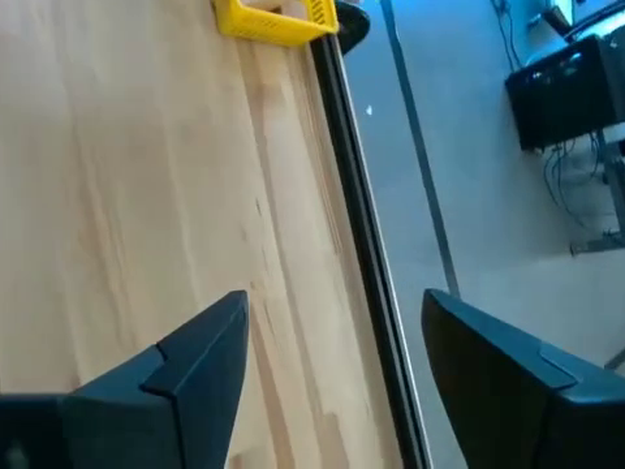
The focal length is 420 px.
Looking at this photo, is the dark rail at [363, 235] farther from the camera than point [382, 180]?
No.
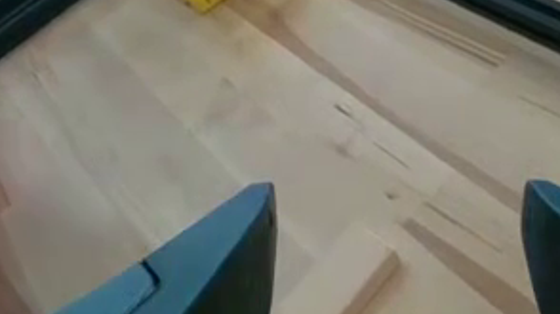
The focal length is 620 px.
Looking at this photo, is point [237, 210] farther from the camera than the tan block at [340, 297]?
No.
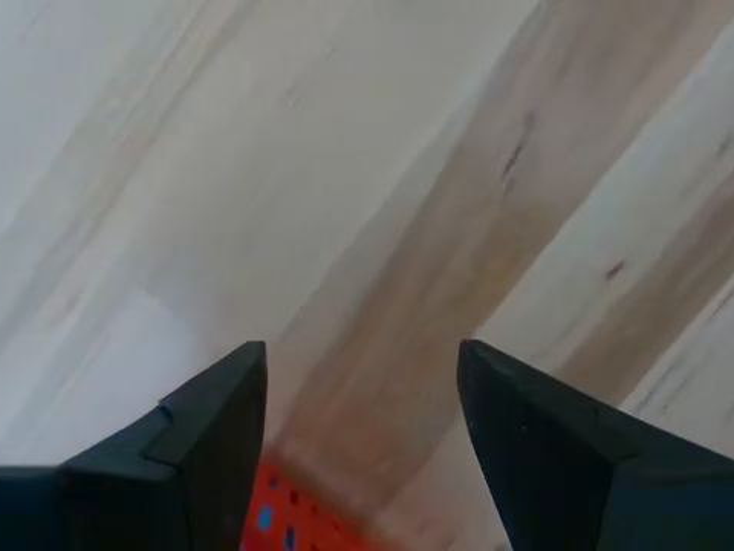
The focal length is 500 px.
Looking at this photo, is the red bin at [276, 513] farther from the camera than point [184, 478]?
Yes.
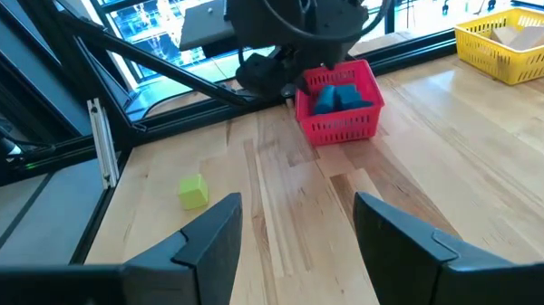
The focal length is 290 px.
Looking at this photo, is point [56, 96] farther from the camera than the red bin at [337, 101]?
Yes.
